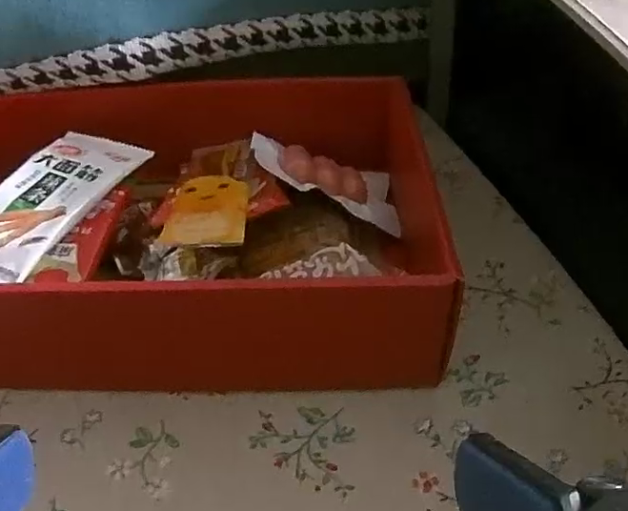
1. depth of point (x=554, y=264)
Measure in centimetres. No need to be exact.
38 cm
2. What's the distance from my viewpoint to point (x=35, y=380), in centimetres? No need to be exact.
31 cm
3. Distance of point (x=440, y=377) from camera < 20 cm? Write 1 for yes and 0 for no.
0
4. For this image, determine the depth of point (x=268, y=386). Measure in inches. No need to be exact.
12 in
